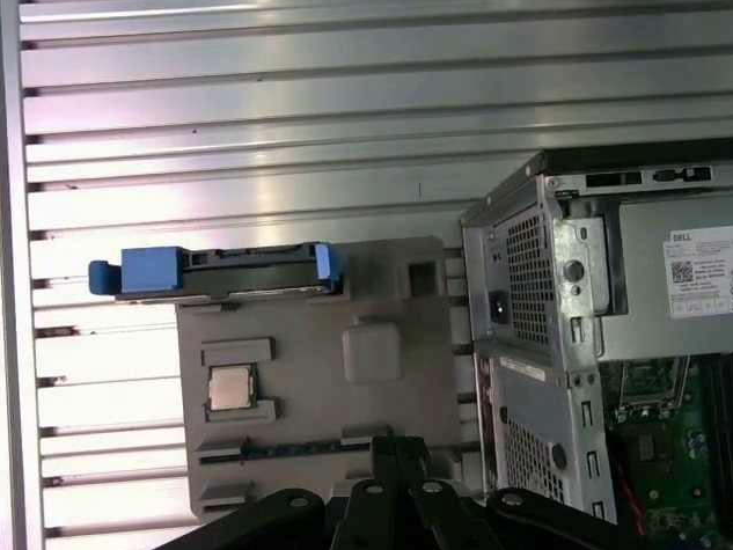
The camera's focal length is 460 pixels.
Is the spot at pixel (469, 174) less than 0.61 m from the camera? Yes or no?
Yes.

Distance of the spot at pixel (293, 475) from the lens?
0.358 m.

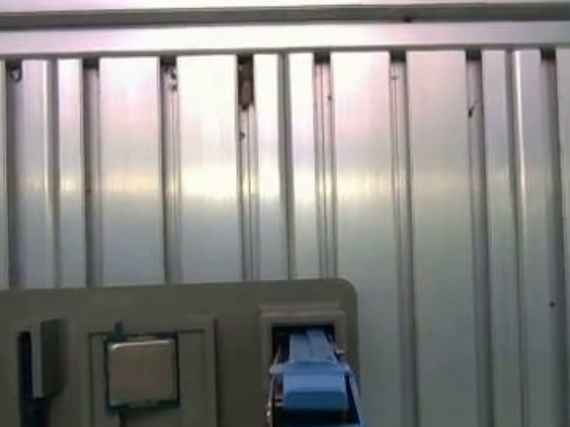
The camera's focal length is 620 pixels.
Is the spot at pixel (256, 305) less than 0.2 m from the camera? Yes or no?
No.

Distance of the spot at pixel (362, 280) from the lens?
0.319 m.

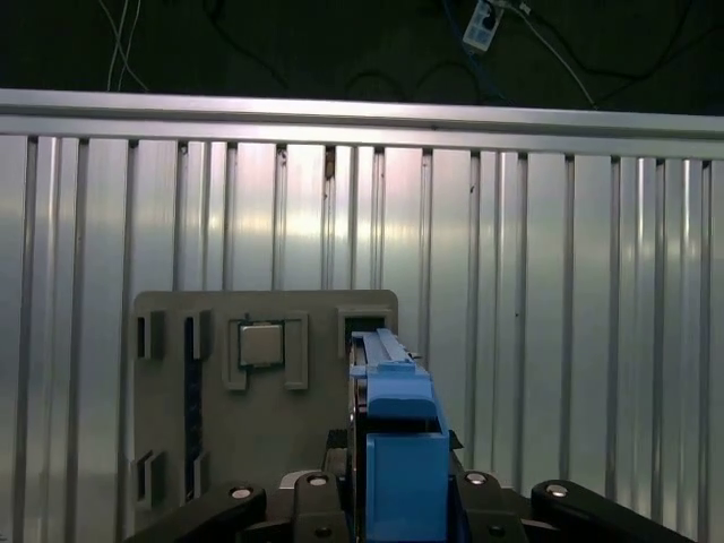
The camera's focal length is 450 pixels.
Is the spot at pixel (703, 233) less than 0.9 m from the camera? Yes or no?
Yes.

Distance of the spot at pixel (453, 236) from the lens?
0.370 m.

